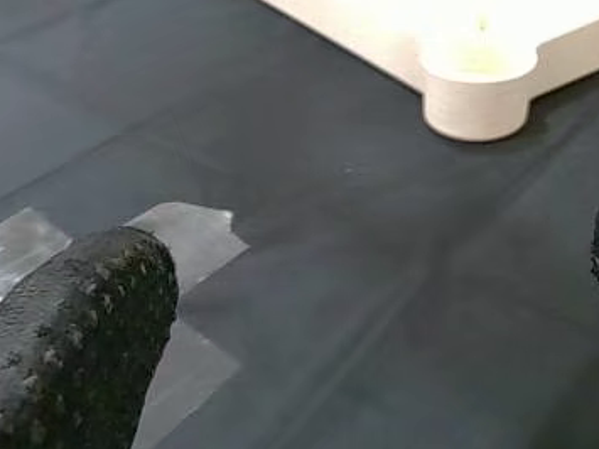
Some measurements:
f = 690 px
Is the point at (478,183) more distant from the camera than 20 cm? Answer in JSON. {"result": true}
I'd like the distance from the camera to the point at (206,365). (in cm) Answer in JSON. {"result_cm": 21.9}
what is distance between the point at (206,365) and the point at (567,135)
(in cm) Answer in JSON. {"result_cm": 19.0}
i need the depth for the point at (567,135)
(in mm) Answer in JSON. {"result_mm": 302}
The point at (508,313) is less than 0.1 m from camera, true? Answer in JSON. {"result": false}
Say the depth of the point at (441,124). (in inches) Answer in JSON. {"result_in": 12.1}
